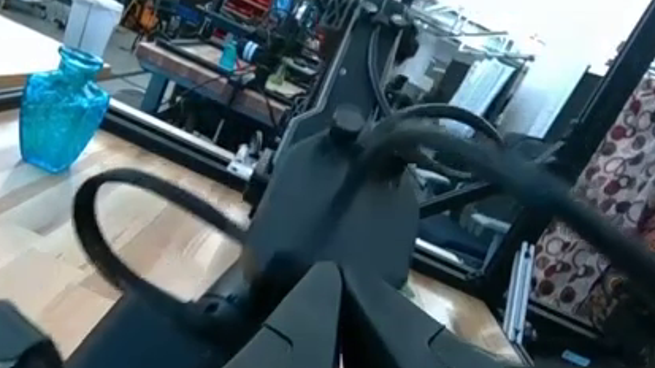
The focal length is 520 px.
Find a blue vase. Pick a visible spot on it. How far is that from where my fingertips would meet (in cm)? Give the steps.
Where the fingertips would meet: pixel (344, 289), depth ~ 11.0 cm
Blue vase: pixel (65, 102), depth ~ 52.5 cm
Forward = object depth - fingertip depth = 52.5 - 11.0 = 41.5 cm
Right of the fingertips ~ -24.7 cm
Down from the fingertips ~ -11.8 cm
Straight-line distance = sqrt(forward**2 + right**2 + down**2) = sqrt(41.5**2 + (-24.7)**2 + (-11.8)**2) = 49.7 cm
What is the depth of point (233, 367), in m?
0.063
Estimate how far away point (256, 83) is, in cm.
181.0
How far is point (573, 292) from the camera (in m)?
2.811
